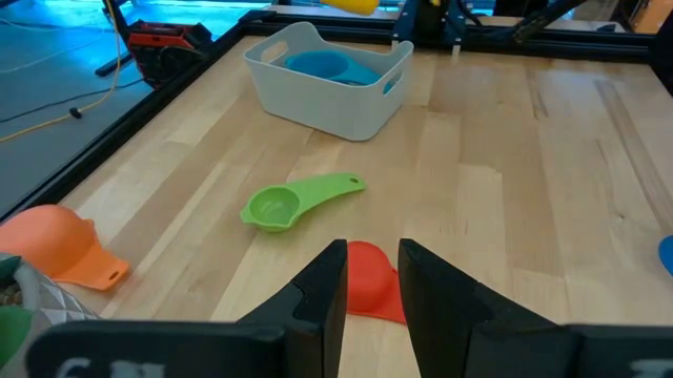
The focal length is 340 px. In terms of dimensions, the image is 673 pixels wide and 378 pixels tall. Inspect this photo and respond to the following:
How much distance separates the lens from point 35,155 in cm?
181.3

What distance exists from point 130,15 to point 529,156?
12.649ft

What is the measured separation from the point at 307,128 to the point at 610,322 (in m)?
0.371

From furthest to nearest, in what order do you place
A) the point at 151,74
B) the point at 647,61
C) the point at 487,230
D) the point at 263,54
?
the point at 151,74
the point at 647,61
the point at 263,54
the point at 487,230

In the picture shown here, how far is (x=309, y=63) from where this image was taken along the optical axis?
0.481 m

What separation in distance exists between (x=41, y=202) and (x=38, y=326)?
0.951 ft

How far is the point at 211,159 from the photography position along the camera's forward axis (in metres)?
0.422

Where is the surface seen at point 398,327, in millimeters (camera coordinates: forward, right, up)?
(269, 46, -107)

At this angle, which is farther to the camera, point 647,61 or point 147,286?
point 647,61

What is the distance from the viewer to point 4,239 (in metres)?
0.296

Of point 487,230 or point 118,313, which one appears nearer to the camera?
point 118,313

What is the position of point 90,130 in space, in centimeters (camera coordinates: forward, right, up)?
(195.4, -144.2, 35.8)

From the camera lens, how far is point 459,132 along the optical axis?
435 millimetres

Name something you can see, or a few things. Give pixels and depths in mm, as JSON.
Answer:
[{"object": "teal cup", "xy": [320, 64], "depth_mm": 480}, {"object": "little open", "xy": [370, 278], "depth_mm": 272}]

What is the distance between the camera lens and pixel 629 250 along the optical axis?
30.7 cm

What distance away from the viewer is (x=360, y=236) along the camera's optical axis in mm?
331

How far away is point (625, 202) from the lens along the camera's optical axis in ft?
1.135

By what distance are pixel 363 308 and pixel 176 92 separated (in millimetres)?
453
